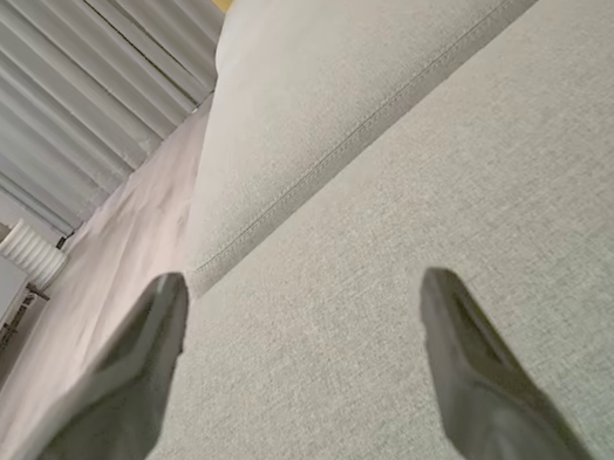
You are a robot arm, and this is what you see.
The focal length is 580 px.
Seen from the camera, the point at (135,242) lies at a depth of 2.50 metres.
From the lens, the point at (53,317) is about 2.66 metres away.
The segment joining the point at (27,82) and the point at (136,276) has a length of 2.12 metres.
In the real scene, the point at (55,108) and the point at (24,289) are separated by 1.30 metres, point to point.
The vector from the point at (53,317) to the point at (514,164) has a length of 2.74 metres.
